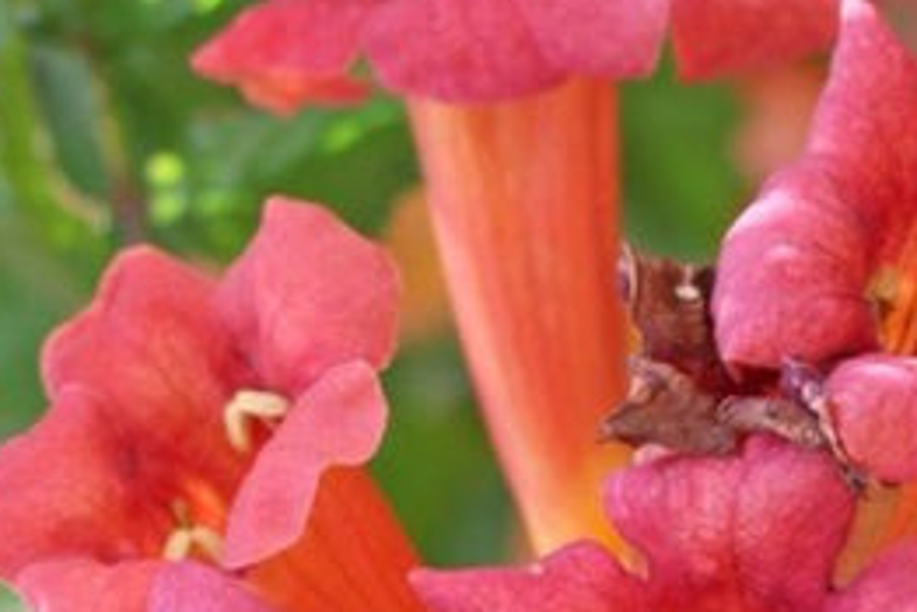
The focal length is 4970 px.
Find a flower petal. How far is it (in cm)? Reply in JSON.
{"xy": [831, 208], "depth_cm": 38.2}
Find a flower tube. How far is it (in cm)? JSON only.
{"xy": [530, 145], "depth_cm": 42.2}
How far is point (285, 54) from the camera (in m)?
0.417
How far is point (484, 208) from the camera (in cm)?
42.0
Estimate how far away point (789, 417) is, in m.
0.377
